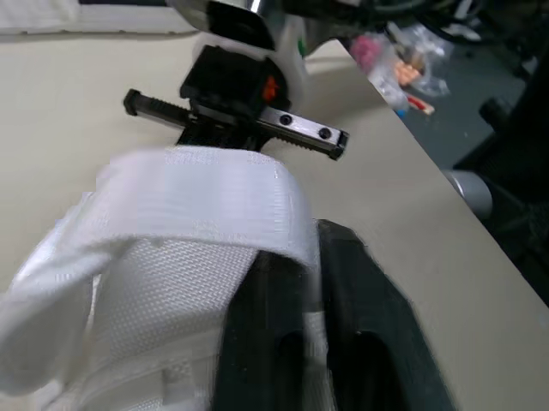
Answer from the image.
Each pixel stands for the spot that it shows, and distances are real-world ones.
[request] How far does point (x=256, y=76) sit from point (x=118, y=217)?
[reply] 0.111 m.
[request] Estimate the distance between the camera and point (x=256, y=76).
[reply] 0.153 m.
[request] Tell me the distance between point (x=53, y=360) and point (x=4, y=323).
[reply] 0.034 m.
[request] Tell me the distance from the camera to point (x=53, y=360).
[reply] 0.087 m.
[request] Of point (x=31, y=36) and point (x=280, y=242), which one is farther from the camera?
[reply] Point (x=31, y=36).
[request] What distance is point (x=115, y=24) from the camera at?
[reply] 0.294 m.
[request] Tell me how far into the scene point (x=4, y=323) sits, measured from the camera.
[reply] 0.060 m.
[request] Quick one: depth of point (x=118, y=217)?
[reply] 0.062 m.
